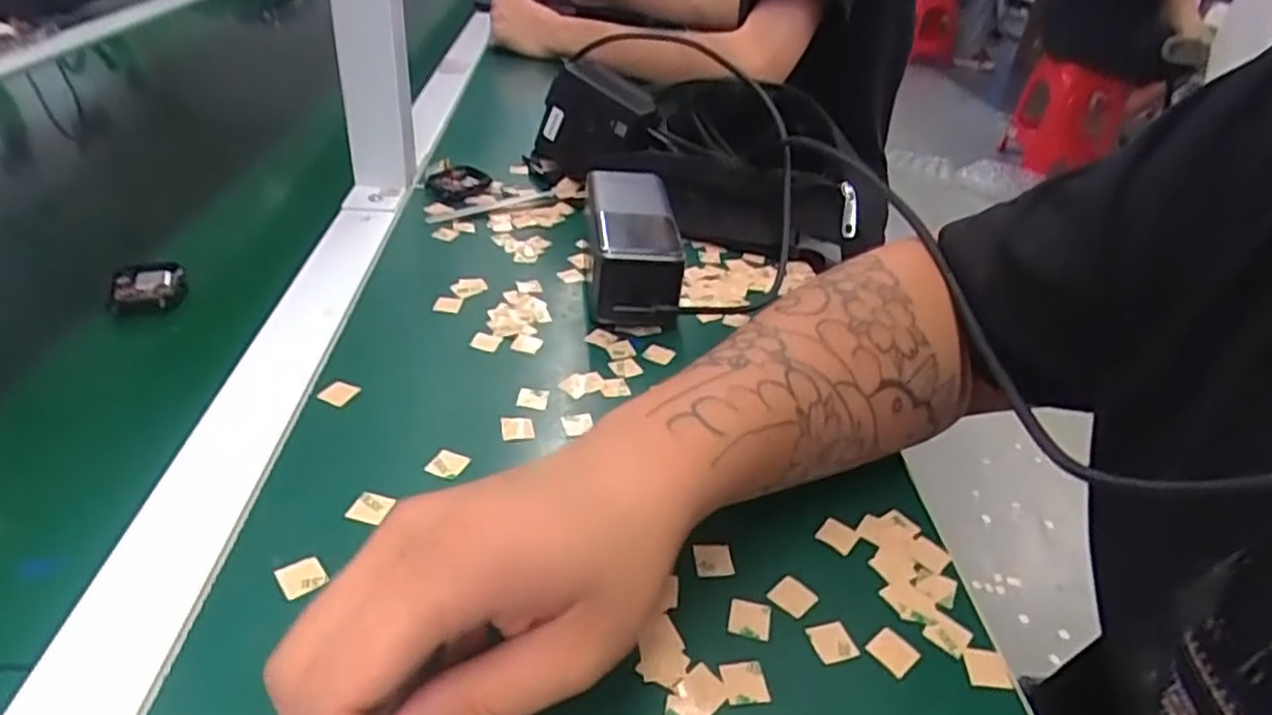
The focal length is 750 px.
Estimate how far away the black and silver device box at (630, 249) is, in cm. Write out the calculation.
Opposite edges: (634, 172), (636, 326)
Physical span ~ 9.9 cm
Span in the image = sqrt((636 - 634)**2 + (326 - 172)**2) = 154 px
Depth = focal length * physical span / span in the image = 750 * 9.9 / 154 = 48.2 cm
